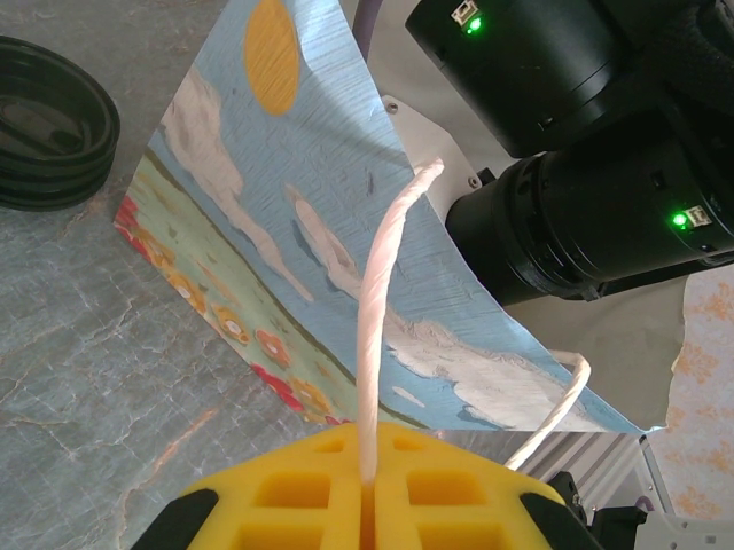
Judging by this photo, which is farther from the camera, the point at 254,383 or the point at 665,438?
the point at 665,438

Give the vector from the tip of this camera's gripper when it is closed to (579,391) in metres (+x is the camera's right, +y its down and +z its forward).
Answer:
(0.062, -0.001, 0.037)

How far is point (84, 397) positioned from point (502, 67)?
0.977 feet

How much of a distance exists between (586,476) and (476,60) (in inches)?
23.46

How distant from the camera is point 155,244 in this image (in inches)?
11.39

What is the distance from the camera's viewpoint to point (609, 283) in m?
0.171

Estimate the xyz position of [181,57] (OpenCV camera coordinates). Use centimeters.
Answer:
(-15.0, -18.3, 37.4)

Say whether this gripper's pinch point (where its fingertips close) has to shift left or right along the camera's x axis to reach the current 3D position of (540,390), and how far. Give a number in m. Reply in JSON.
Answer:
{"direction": "right", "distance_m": 0.060}

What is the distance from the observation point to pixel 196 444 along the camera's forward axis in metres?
0.314

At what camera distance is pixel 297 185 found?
0.491 feet

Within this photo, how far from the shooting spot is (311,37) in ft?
0.360

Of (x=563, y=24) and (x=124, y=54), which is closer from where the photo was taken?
(x=563, y=24)

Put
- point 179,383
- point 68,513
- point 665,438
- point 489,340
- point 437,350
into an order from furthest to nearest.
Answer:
point 665,438
point 179,383
point 68,513
point 437,350
point 489,340

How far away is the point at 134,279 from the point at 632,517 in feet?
1.462

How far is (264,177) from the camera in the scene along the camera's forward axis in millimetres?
159

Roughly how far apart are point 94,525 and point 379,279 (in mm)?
292

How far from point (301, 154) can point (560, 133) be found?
0.255 feet

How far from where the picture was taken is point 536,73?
125 mm

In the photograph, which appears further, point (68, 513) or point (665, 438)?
point (665, 438)

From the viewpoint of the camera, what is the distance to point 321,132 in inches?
4.98

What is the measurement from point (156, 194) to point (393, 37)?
0.144 meters

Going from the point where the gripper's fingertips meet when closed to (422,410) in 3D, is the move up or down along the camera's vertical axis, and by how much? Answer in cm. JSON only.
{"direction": "down", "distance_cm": 3.0}

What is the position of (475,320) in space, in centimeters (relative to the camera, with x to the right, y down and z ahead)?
(3.6, 1.4, 14.2)

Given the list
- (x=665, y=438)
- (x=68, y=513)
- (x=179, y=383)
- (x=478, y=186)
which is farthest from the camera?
(x=665, y=438)

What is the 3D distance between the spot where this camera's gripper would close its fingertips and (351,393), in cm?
16.5

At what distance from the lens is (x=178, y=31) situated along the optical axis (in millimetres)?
378

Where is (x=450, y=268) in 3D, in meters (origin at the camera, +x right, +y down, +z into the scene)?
(0.027, -0.002, 0.136)
